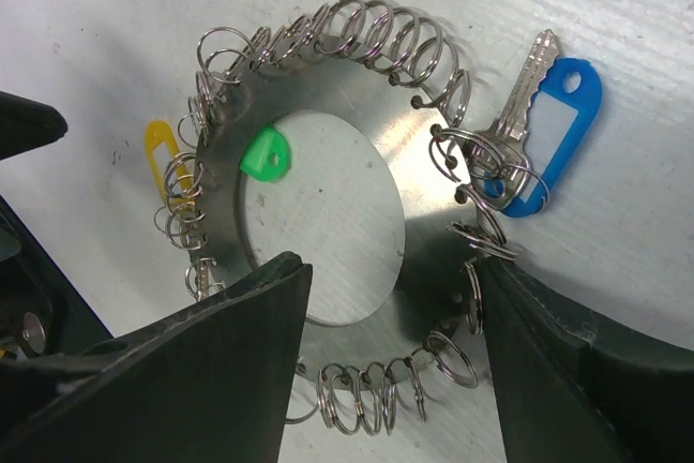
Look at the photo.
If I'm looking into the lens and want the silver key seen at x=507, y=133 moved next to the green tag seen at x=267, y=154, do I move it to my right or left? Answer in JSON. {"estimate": "right"}
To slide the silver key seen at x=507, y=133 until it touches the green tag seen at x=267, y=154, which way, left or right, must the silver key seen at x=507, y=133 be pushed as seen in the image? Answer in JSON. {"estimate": "left"}
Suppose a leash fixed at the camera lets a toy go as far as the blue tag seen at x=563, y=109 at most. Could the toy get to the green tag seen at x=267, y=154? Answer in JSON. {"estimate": "no"}
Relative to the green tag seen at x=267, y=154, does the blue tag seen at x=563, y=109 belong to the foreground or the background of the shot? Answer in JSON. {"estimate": "the foreground"}
